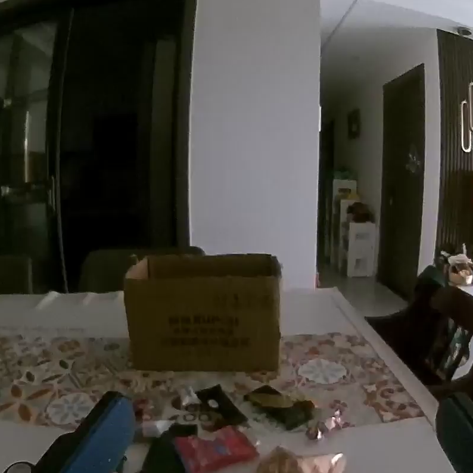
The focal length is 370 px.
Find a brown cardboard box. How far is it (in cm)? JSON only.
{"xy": [205, 314], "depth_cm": 51.1}
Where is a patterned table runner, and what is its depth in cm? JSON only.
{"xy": [36, 378], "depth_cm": 47.3}
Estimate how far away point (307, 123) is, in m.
1.566
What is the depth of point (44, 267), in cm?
168.6
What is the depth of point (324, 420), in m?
0.397
